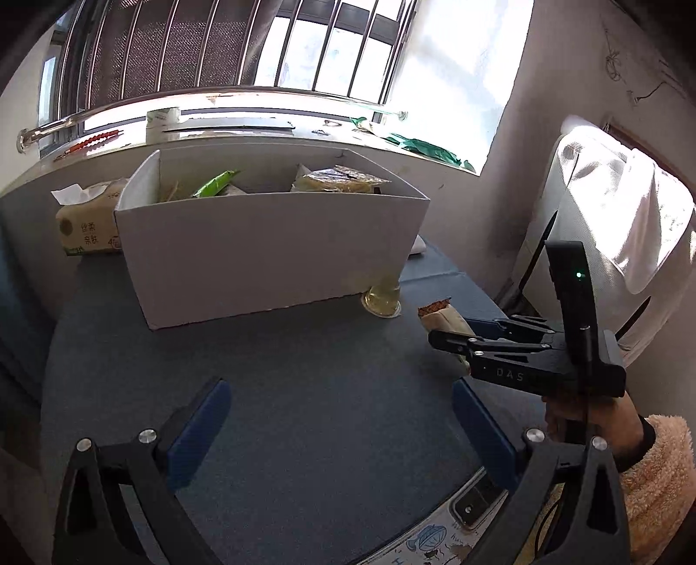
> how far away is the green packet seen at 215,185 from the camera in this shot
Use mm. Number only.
239
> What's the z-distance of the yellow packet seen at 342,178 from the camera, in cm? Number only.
29.1
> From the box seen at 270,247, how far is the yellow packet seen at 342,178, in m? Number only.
0.144
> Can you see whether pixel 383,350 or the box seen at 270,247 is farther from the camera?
pixel 383,350
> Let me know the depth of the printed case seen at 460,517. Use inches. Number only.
5.2
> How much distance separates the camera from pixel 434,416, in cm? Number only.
20.8
